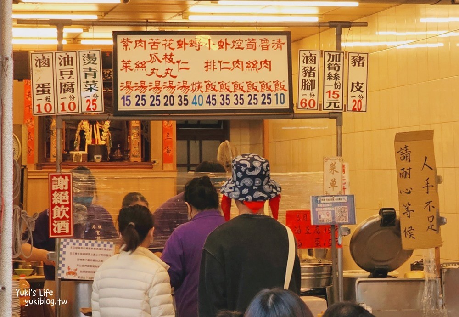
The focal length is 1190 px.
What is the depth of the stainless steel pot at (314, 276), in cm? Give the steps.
Edge pixels: (301, 276), (332, 276)
Real span ≈ 24.3 cm
Apparent span = 332 − 301 = 31 px
Distance from the camera = focal length × real span ÷ apparent span = 1190 × 24.3 ÷ 31 = 932.8 cm
